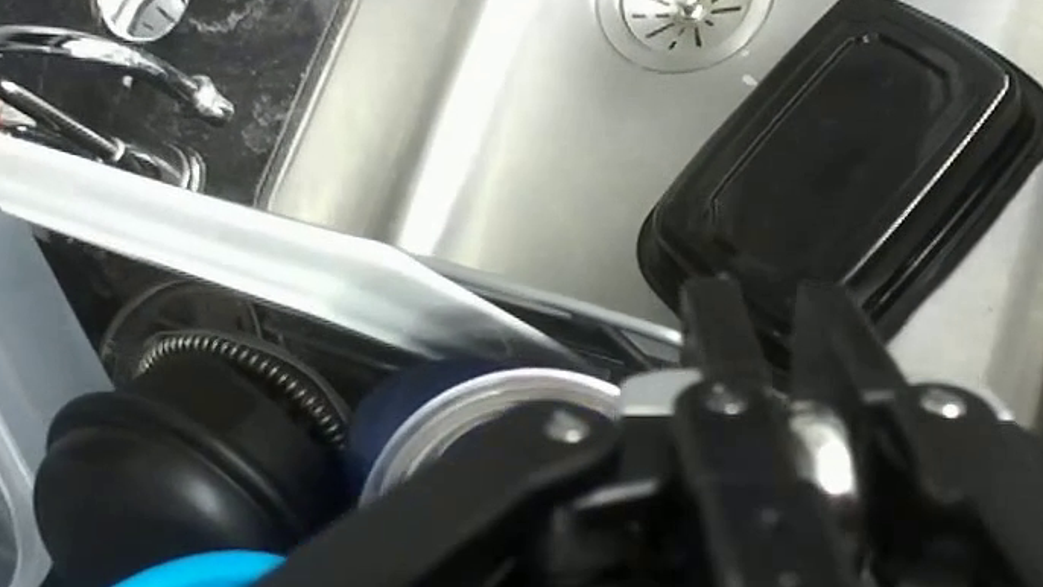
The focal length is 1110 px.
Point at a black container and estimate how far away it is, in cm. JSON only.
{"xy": [871, 157], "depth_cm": 61.2}
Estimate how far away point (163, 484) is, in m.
0.296
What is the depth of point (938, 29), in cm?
62.4
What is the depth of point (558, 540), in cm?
11.4
